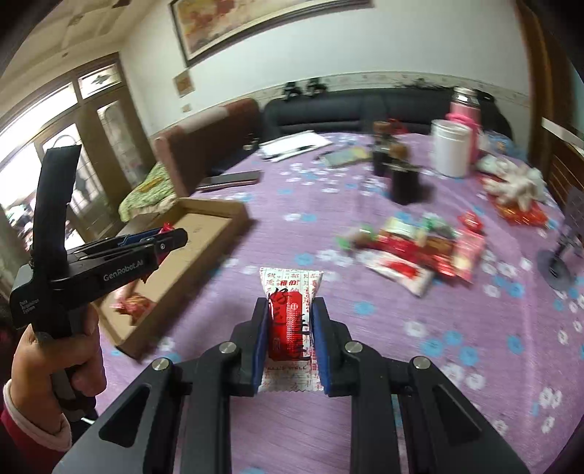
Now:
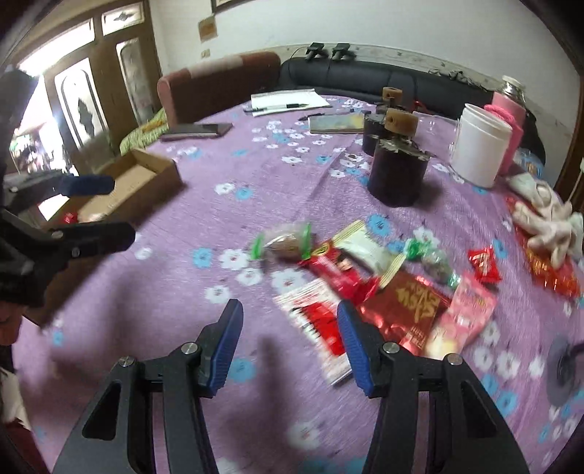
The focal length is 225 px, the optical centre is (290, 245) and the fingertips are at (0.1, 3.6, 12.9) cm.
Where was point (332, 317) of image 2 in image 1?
[401, 263]
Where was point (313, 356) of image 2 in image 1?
[400, 285]
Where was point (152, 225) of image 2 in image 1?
[245, 251]
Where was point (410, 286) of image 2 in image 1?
[433, 239]
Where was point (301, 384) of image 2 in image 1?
[400, 301]
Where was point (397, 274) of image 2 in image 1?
[424, 237]
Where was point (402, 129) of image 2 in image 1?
[400, 155]
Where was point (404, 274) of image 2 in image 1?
[428, 236]
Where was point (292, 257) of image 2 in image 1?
[364, 243]
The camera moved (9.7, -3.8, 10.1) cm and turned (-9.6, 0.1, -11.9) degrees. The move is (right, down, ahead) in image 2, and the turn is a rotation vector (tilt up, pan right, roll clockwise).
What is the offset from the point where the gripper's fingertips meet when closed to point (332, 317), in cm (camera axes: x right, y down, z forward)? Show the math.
In image 1: (401, 263)
Lens distortion: small
With the camera's turn undone = (401, 263) rotated by (9.6, -0.1, 11.9) degrees = (397, 248)
Parallax in y = 248 - 317 = -69 px
Pixels from centre = 248 - 245 = 3 px
Depth = (focal length * move down - pixels from centre * move ahead) / parallax = (225 * (-3.8) - 3 * 10.1) / (-69) = (-855 - 30.3) / (-69) = -885.3 / (-69) = 12.8 cm
Right of the camera ~ 2.5 cm
Down from the camera ~ 4.3 cm
Offset = (right, down, depth) - fingertips = (2.5, 4.3, 12.8) - (0.1, 3.6, 12.9) = (2.4, 0.7, -0.1) cm
Between the fingers? maybe
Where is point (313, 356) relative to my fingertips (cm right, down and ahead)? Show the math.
In image 1: (400, 285)
Lens distortion: large, but it mostly cancels out here
With the camera's turn undone = (400, 285) rotated by (9.6, -0.1, 11.9) degrees = (390, 268)
Parallax in y = 268 - 356 = -88 px
Pixels from centre = 268 - 245 = 23 px
Depth = (focal length * move down - pixels from centre * move ahead) / parallax = (225 * (-3.8) - 23 * 10.1) / (-88) = (-855 - 232.3) / (-88) = -1087.3 / (-88) = 12.4 cm
Right of the camera ~ 1.4 cm
Down from the camera ~ 6.7 cm
Offset = (right, down, depth) - fingertips = (1.4, 6.7, 12.4) - (0.1, 3.6, 12.9) = (1.3, 3.1, -0.5) cm
Between the fingers? no
